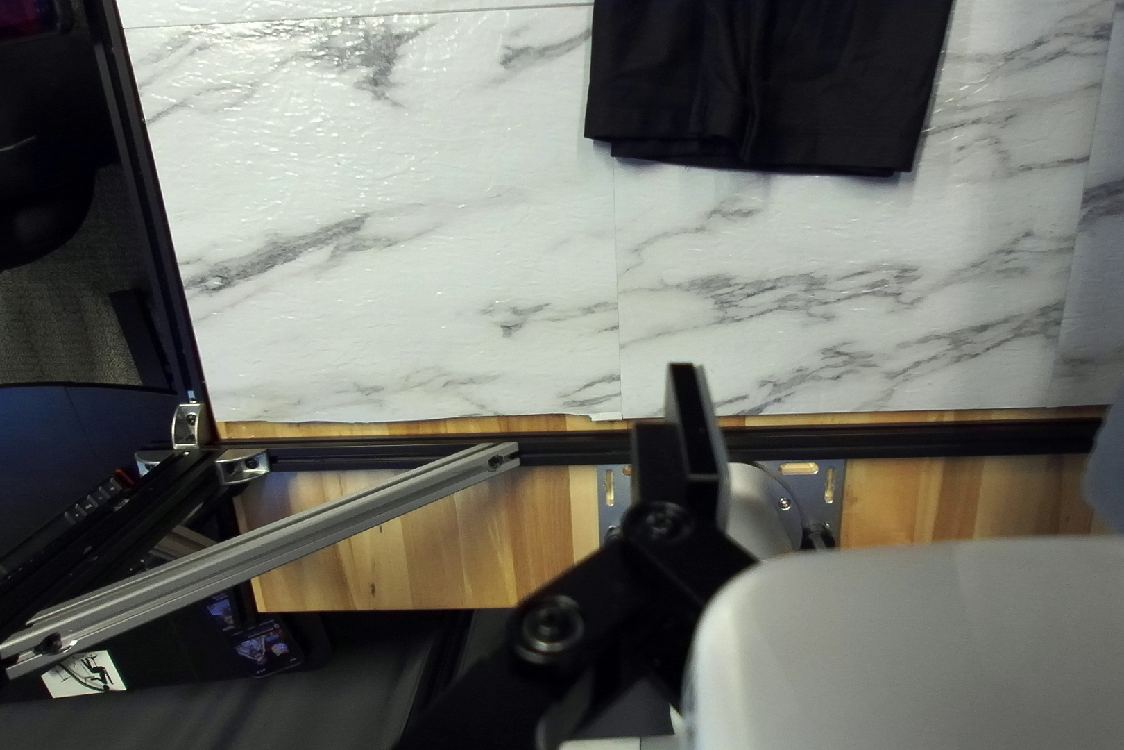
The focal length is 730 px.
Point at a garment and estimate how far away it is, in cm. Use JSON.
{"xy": [740, 84], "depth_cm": 44.8}
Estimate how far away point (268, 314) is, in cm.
52.1
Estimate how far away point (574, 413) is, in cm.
54.0
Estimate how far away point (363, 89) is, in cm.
46.8
